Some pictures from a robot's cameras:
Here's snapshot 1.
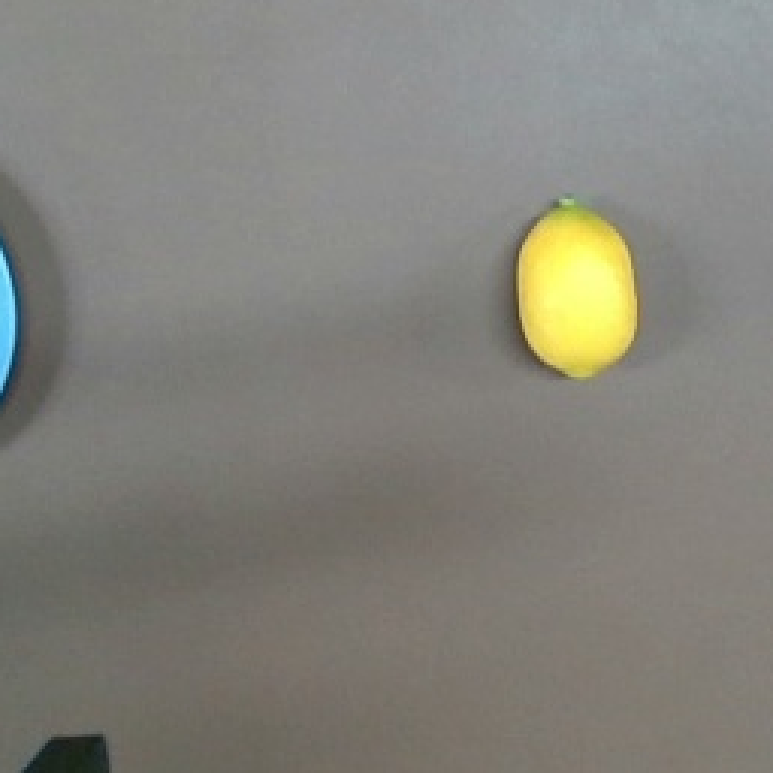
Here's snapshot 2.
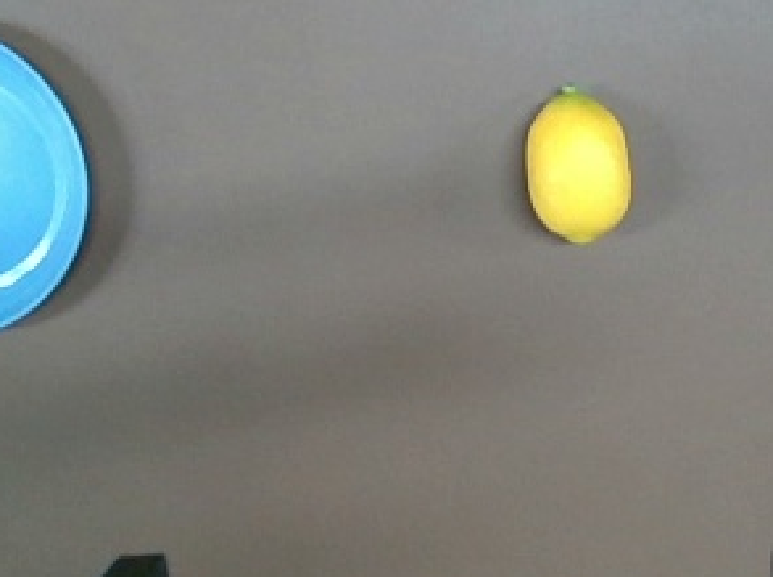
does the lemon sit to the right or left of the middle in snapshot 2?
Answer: right
